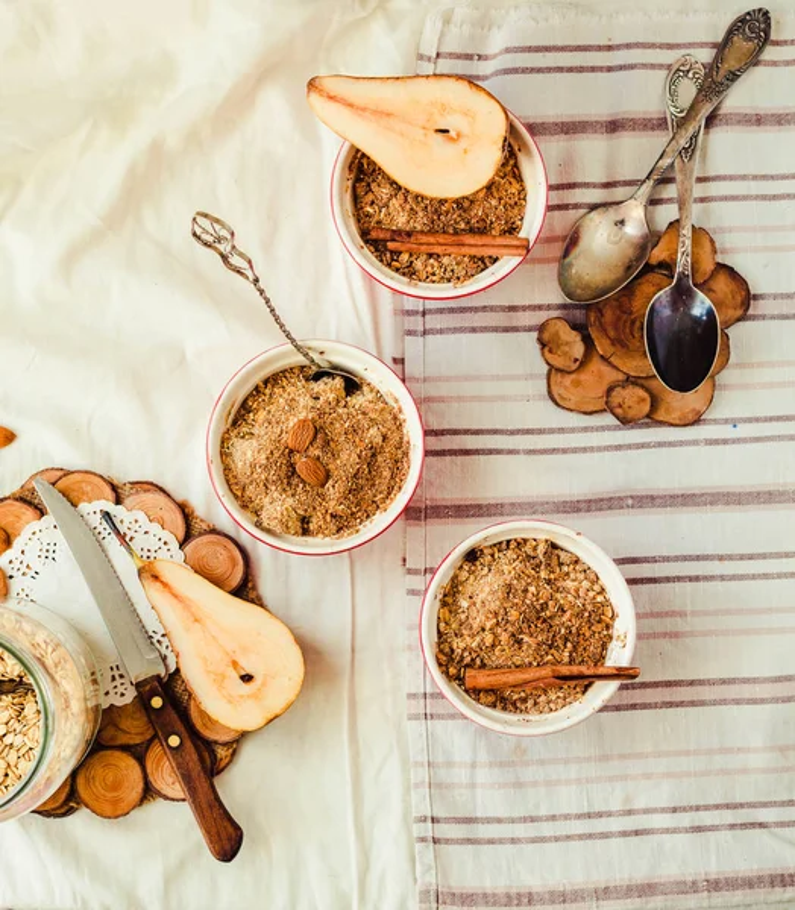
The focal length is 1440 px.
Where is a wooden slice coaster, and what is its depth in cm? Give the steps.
Pixel: (131, 722)
Endpoints: (128, 483), (140, 804)
Size in the image = sqrt((140 - 128)^2 + (804 - 483)^2) = 321 px
Physical size ≈ 16.4 cm
Distance = focal length * physical size / size in the image = 1440 * 16.4 / 321 = 73.6 cm
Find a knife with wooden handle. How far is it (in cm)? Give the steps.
Pixel: (144, 675)
Endpoints: (41, 481), (232, 857)
Size in the image = sqrt((232 - 41)^2 + (857 - 481)^2) = 422 px
Physical size ≈ 21.1 cm
Distance = focal length * physical size / size in the image = 1440 * 21.1 / 422 = 72.0 cm
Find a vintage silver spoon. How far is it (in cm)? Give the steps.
Pixel: (681, 301)
Endpoints: (681, 392), (685, 55)
Size in the image = sqrt((685 - 681)^2 + (392 - 55)^2) = 337 px
Physical size ≈ 17.2 cm
Distance = focal length * physical size / size in the image = 1440 * 17.2 / 337 = 73.5 cm
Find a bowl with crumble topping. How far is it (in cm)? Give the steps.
Pixel: (527, 624)
Endpoints: (440, 689), (612, 560)
Size in the image = sqrt((612 - 440)^2 + (689 - 560)^2) = 215 px
Physical size ≈ 10.6 cm
Distance = focal length * physical size / size in the image = 1440 * 10.6 / 215 = 71.0 cm
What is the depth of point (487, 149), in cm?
70.5
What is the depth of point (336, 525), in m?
0.720
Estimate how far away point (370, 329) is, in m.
0.761
